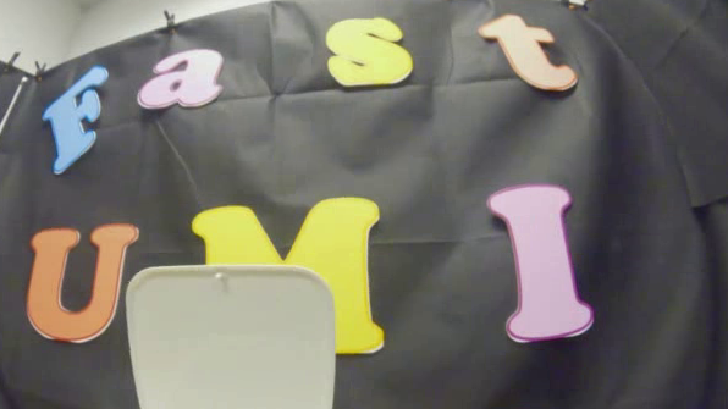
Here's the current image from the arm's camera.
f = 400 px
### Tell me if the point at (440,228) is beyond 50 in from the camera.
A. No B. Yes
A.

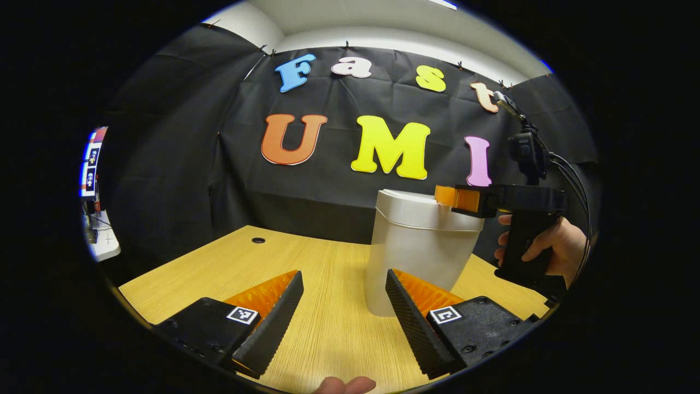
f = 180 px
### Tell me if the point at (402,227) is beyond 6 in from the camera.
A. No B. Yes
B.

